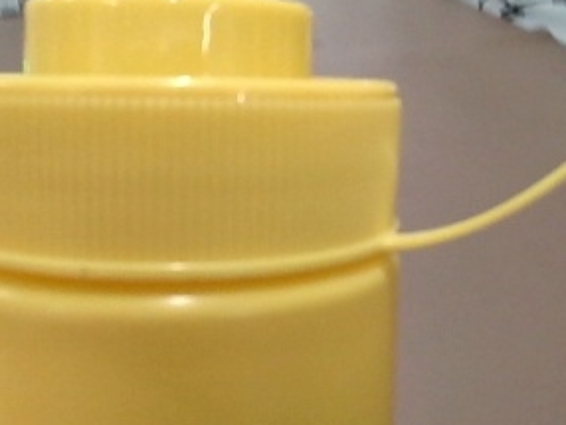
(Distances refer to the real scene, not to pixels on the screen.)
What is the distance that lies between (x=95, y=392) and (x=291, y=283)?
0.075ft

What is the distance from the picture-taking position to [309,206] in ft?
0.266

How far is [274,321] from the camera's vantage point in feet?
0.260

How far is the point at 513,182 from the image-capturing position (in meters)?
0.548

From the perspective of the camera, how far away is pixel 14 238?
77 mm

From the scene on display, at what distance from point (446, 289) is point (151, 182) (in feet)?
1.196

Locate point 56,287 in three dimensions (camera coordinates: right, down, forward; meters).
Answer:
(-0.023, 0.008, 0.076)

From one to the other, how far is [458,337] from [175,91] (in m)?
0.327

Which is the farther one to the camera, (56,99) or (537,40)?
(537,40)

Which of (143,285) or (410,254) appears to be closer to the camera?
(143,285)

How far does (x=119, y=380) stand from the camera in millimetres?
76

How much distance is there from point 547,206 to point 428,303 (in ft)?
0.482

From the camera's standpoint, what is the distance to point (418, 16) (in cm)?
117.3

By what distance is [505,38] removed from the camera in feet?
3.239

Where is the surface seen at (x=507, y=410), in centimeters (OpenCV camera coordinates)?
(9.4, 8.3, 32.7)

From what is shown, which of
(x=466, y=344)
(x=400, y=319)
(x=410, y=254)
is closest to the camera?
(x=466, y=344)

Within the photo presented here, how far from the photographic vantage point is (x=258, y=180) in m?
0.077

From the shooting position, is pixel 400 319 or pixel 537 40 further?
pixel 537 40

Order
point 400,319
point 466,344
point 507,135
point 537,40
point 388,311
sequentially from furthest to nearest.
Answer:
point 537,40, point 507,135, point 400,319, point 466,344, point 388,311

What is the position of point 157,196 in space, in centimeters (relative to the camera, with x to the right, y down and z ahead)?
(-1.2, -0.2, 7.5)

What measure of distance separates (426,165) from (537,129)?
0.400ft

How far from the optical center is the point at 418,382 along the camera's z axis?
0.348 m
